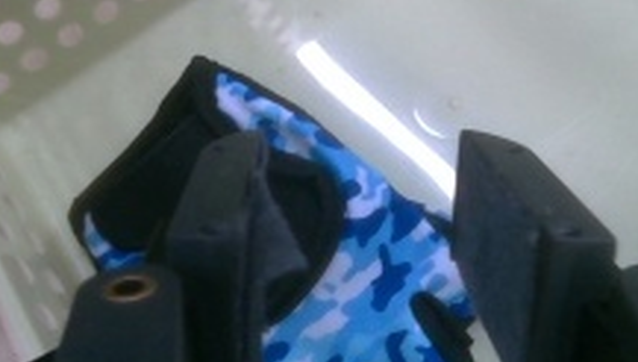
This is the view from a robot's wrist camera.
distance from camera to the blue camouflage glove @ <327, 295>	17.4 centimetres.
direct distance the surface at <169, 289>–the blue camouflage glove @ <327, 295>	10.8 centimetres.
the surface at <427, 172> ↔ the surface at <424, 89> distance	3.0 centimetres.
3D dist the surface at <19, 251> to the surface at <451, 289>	12.2 centimetres.
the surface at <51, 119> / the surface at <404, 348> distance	14.9 centimetres.
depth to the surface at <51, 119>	23.0 centimetres.
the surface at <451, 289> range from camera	17.6 centimetres.
